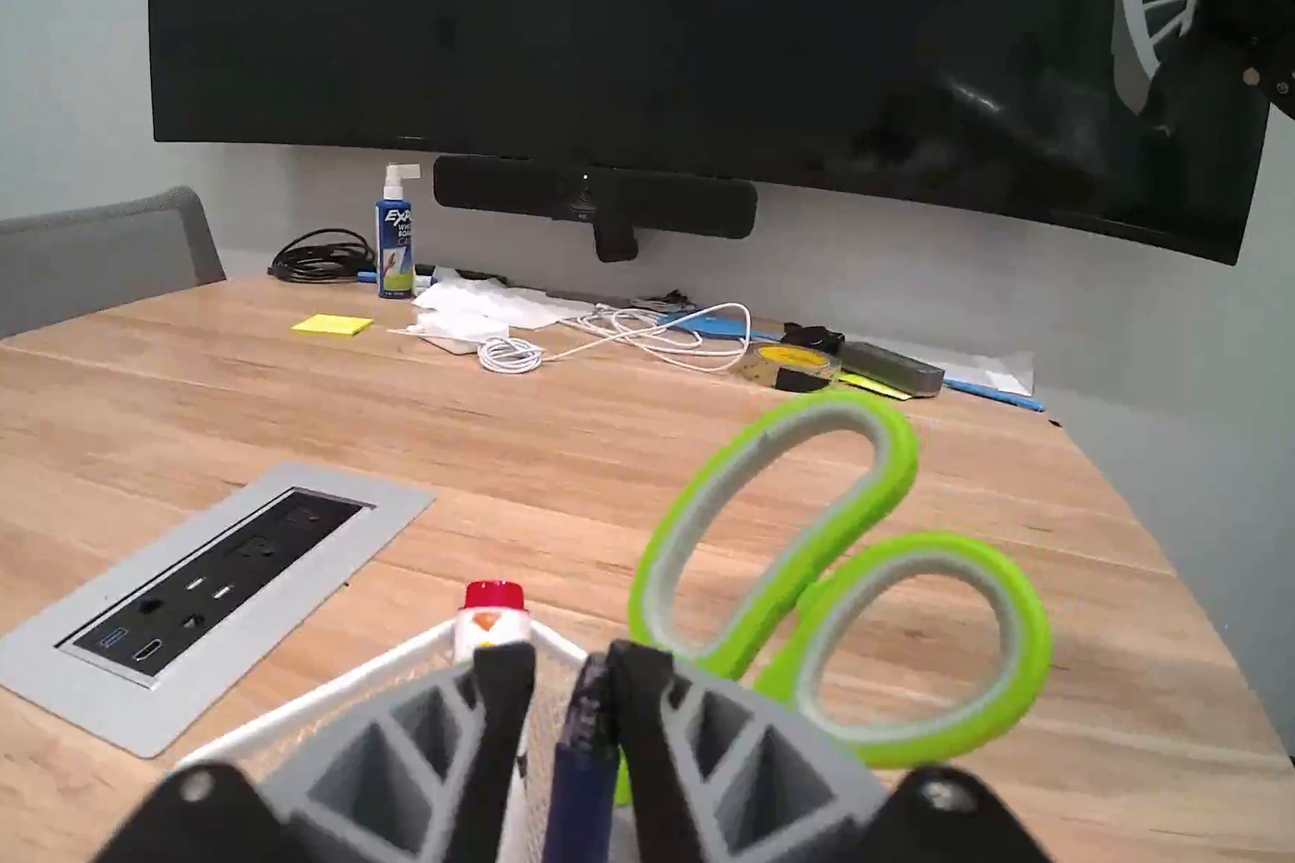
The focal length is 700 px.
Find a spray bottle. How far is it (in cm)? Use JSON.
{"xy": [392, 214], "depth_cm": 98.1}
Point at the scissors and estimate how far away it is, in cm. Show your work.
Position in the image: (796, 582)
Endpoints: (690, 482), (1046, 677)
Size in the image = sqrt((1046 - 690)^2 + (677 - 482)^2) = 406 px
True size ≈ 7.6 cm
Distance = focal length * true size / size in the image = 700 * 7.6 / 406 = 13.1 cm
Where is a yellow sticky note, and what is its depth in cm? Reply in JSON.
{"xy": [315, 323], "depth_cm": 85.3}
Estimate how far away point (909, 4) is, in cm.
76.9
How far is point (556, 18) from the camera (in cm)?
89.7
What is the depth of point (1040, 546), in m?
0.473
